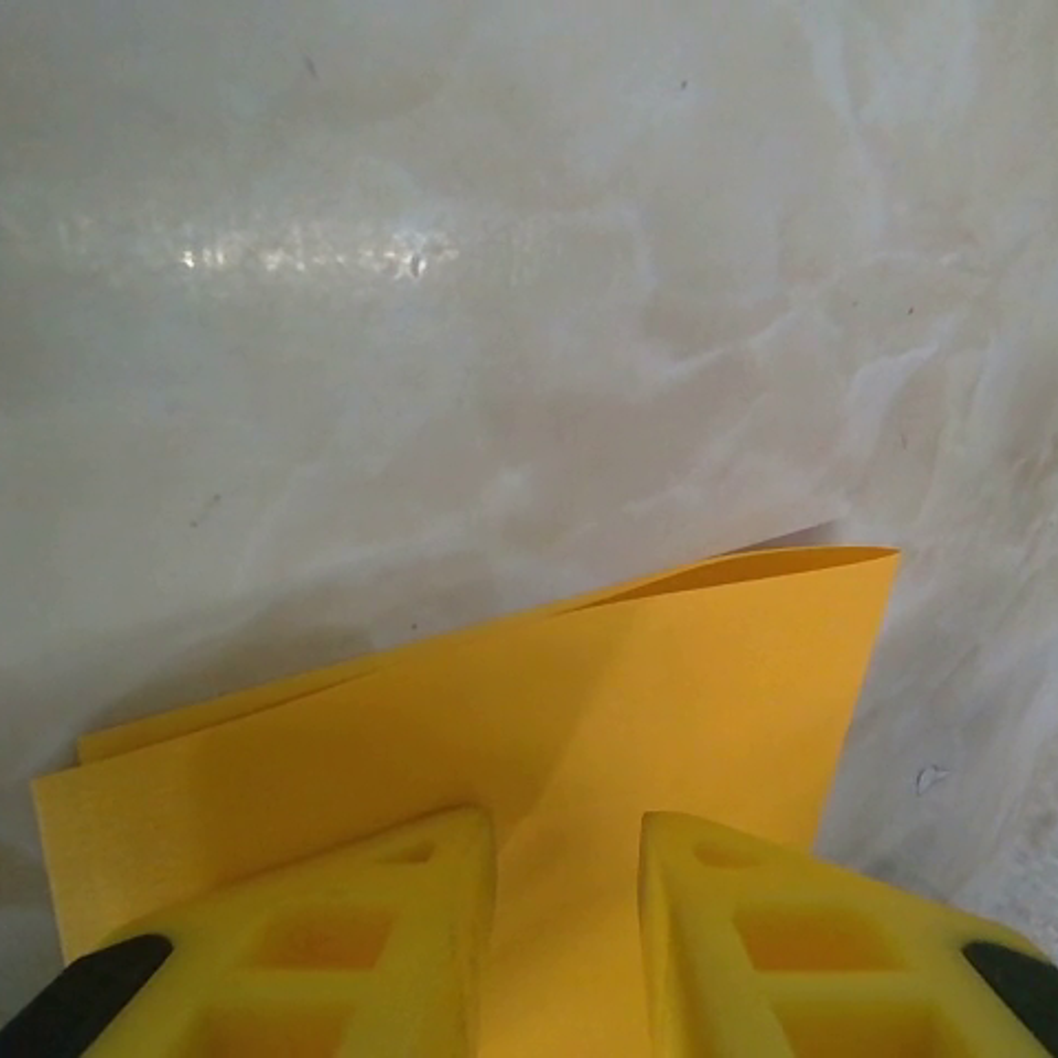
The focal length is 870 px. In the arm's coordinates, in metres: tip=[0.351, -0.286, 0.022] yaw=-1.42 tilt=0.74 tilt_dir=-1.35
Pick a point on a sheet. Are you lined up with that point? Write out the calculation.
Sheet: at (702, 662)
Going straight down, the gripper lands at: (535, 829)
Gap right in the picture ≈ 0.025 m
Gap up in the picture ≈ 0.012 m
Picture right, in the arm's axes = (cos(yaw), sin(yaw)) = (cos(-1.42), sin(-1.42)) = (0.150, -0.989)
Picture up, in the arm's axes = (-sin(yaw), cos(yaw)) = (0.989, 0.150)
Move = gap right × picture right + gap up × picture up = 0.025 × (0.150, -0.989) + 0.012 × (0.989, 0.150) = (0.016, -0.023) m
New position = tip + move = (0.351, -0.286) + (0.016, -0.023) = (0.367, -0.309) m
Length of the move = √(0.016² + (-0.023)²) = 0.028 m
Lined up (within 0.02 m)? 0.028 ≥ 0.02, so no
